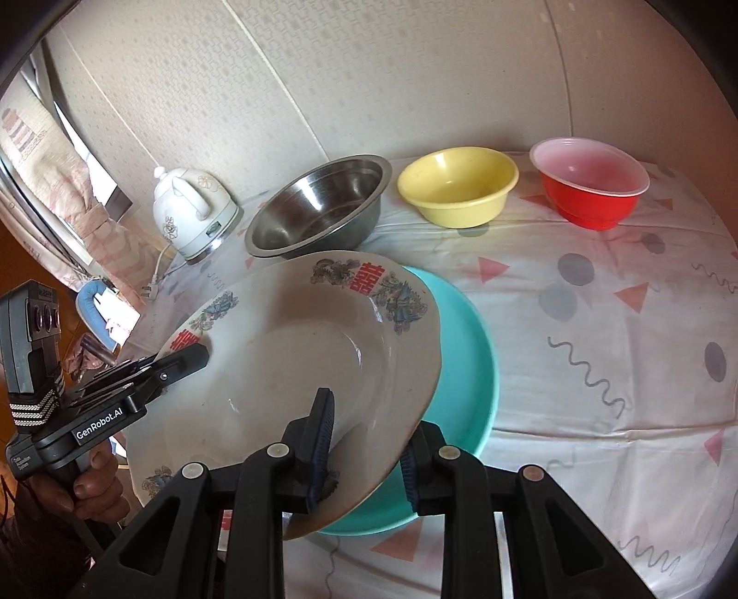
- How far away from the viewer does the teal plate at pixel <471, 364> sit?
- approximately 16.8 cm
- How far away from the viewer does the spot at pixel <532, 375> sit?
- approximately 14.9 cm
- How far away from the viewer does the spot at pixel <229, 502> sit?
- approximately 6.3 cm
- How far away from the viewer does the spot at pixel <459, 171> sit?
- approximately 25.9 cm
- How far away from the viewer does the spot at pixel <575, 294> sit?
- approximately 15.9 cm
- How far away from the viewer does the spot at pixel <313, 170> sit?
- approximately 32.8 cm
